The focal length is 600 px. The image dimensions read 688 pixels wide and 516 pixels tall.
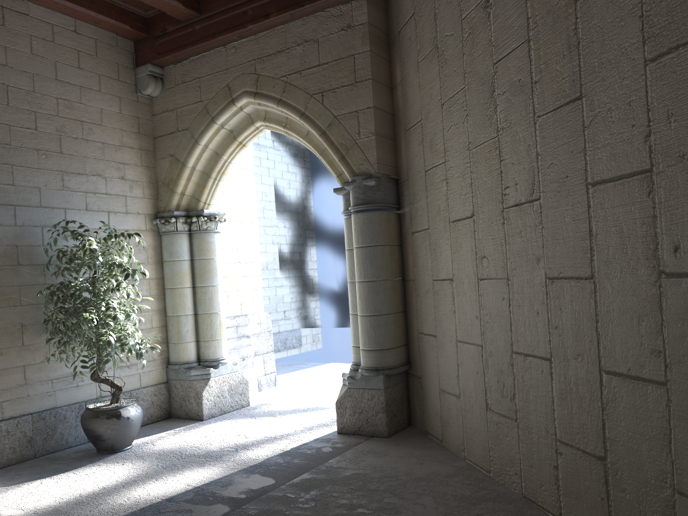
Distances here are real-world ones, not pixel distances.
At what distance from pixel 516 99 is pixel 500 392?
1.38 metres

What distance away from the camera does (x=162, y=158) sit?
5011mm

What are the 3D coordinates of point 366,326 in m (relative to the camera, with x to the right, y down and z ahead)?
(0.15, 0.27, 4.01)

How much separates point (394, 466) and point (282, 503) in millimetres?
742

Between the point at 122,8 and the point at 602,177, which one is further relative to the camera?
the point at 122,8

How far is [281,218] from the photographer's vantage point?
6.72m

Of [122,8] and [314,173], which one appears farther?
[314,173]

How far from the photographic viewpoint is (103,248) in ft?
13.8

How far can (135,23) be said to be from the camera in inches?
186

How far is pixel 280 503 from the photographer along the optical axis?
2.91 metres

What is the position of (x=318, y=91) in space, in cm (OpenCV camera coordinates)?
(-18, -136, 417)

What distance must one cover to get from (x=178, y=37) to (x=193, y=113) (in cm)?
58

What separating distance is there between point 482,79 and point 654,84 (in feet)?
3.84

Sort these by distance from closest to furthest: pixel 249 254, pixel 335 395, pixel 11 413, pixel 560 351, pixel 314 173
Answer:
pixel 560 351 < pixel 11 413 < pixel 335 395 < pixel 249 254 < pixel 314 173

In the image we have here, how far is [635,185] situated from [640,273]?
29 centimetres

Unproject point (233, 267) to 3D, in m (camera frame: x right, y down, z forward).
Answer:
(-1.08, -0.18, 5.83)

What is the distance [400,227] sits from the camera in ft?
13.8

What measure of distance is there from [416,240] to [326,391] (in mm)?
2395

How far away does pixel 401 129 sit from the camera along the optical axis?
4063 mm

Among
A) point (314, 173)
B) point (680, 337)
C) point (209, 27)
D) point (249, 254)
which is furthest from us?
point (314, 173)

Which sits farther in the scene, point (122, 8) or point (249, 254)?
point (249, 254)

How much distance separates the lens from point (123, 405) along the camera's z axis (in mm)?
4031

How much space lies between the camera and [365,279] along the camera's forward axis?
13.1ft
